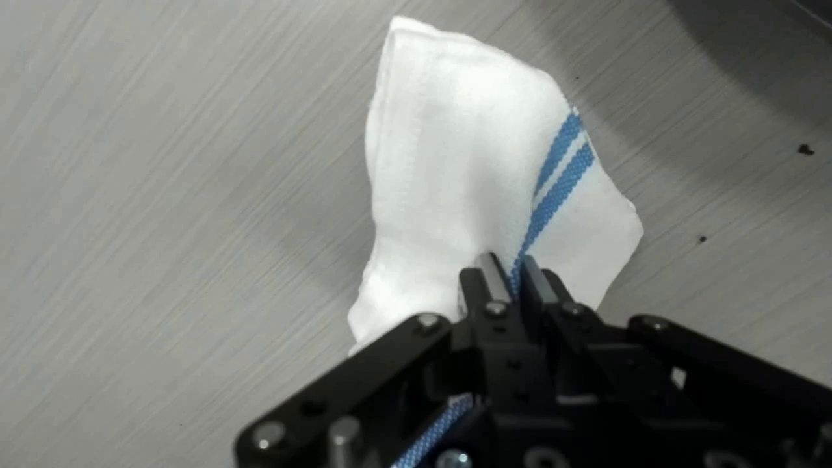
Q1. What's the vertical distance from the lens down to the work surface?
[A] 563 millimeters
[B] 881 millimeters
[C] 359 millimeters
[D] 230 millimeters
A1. D

